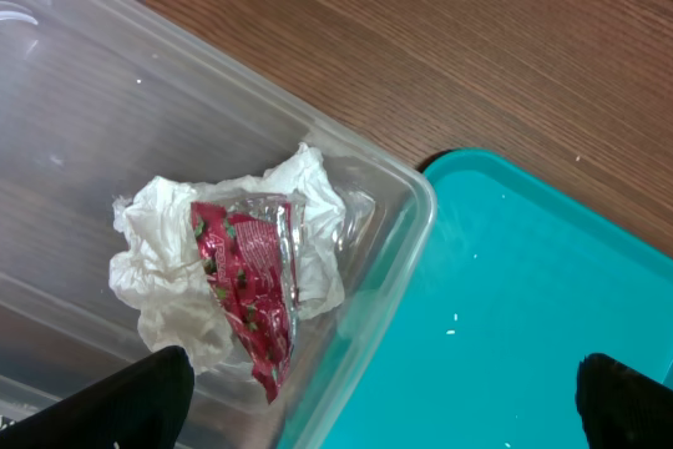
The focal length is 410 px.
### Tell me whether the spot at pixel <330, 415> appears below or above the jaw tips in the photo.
below

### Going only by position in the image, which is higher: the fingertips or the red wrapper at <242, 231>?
the red wrapper at <242, 231>

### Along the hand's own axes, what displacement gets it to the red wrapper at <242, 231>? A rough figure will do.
left by 8 cm / down by 3 cm / forward by 14 cm

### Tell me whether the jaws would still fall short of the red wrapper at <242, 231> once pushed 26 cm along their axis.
no

